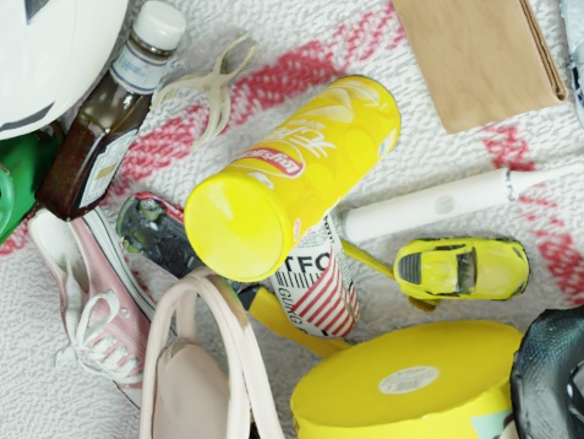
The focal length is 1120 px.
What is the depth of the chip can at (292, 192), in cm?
76.9
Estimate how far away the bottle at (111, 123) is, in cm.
89.3
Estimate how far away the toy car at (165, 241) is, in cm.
94.6
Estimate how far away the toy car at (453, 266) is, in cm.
85.5
